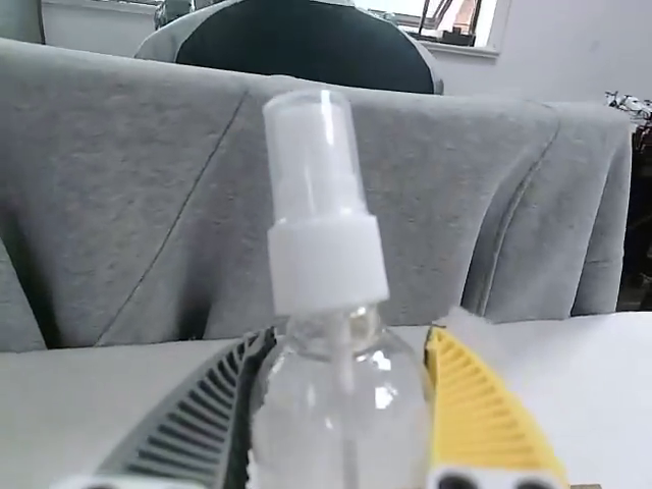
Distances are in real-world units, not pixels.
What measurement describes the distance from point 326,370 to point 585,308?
0.391 metres

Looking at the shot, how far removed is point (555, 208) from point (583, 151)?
0.156 ft

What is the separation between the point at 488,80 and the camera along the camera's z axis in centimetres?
214.8

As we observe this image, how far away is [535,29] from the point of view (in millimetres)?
2094

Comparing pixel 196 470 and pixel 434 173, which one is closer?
pixel 196 470

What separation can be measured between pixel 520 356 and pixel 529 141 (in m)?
0.168

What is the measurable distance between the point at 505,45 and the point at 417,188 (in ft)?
6.945

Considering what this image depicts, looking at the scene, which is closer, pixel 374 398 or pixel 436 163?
pixel 374 398

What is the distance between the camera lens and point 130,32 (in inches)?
70.08

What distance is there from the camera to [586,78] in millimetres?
2212

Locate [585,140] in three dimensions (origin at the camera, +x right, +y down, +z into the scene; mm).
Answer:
(190, -78, 342)

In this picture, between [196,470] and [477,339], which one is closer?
[196,470]

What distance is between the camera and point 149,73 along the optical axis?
254 millimetres

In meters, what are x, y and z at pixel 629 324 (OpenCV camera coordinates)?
(0.276, 0.073, 0.422)

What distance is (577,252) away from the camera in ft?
1.287

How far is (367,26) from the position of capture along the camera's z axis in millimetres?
579

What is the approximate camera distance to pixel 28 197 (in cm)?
29.7
